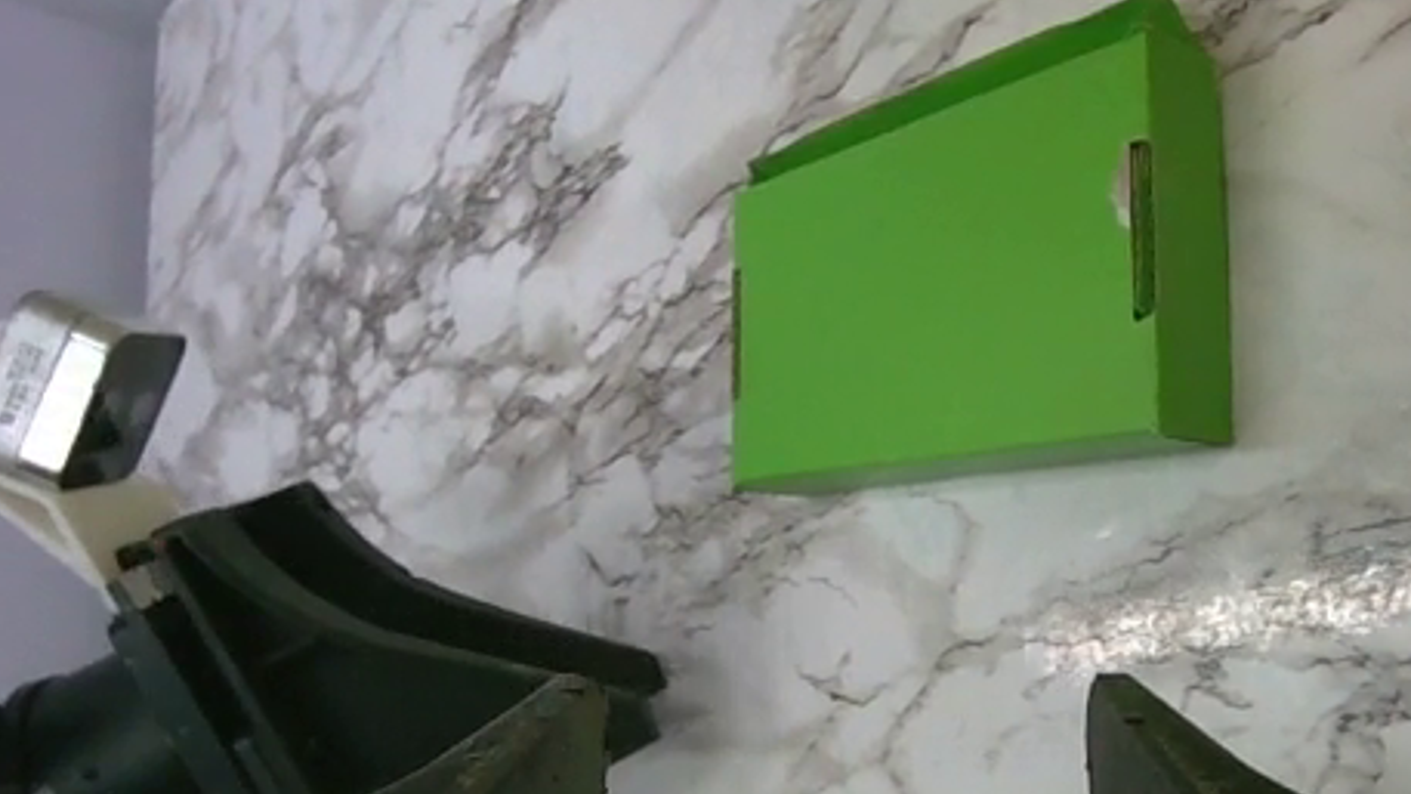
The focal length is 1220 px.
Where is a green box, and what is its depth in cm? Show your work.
Position in the image: (983, 264)
Opposite edges: (952, 71), (998, 467)
Span in pixels = √((998 - 952)² + (467 - 71)²) = 399 px
Real span ≈ 9.2 cm
Distance from the camera = focal length · real span / span in pixels = 1220 · 9.2 / 399 = 28.1 cm
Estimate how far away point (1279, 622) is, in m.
0.235
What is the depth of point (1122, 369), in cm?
23.2
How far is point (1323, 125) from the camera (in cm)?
23.6
